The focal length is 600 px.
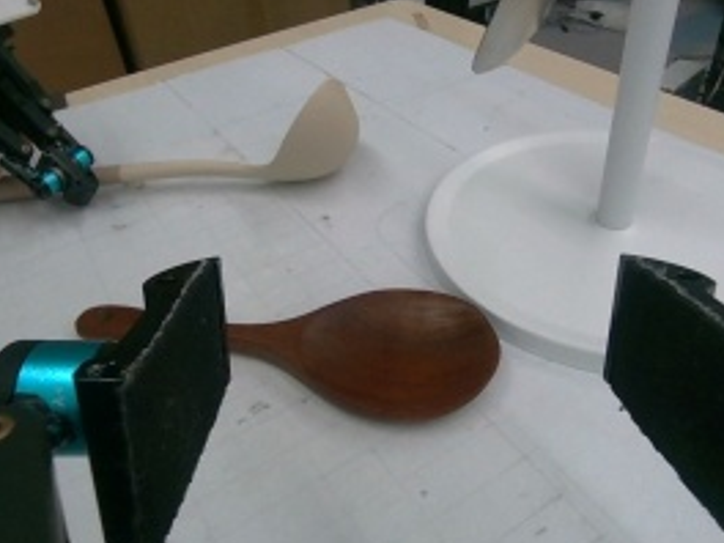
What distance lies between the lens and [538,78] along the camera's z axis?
52.6cm

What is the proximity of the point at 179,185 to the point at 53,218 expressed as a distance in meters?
0.087

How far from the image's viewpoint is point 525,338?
0.910 ft

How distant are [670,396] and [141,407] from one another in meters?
0.074

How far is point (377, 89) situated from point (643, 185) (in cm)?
24.9

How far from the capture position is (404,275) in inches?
12.92

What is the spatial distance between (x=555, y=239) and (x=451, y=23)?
0.452 metres

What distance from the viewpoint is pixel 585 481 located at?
0.749 feet

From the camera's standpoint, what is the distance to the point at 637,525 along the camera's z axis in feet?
0.702

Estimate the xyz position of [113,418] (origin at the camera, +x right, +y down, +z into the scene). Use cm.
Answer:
(-2.9, 1.7, 6.9)

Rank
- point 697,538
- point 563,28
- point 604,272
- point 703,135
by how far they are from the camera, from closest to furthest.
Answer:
point 697,538, point 604,272, point 703,135, point 563,28

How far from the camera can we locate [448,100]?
489 mm

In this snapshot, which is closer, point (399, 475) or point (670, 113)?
point (399, 475)

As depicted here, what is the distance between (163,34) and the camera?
1774mm

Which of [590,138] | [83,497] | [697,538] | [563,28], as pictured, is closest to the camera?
[697,538]

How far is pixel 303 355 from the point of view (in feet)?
0.893

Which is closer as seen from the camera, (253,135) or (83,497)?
(83,497)

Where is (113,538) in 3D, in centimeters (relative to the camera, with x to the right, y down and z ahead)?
(-3.1, 3.3, 7.4)

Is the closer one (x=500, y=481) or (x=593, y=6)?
(x=500, y=481)

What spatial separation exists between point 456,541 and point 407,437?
0.156 feet

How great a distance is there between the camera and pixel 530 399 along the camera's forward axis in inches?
10.20

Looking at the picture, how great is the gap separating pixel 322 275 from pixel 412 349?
0.081m

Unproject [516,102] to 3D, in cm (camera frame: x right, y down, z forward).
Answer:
(12.3, -13.5, 47.6)
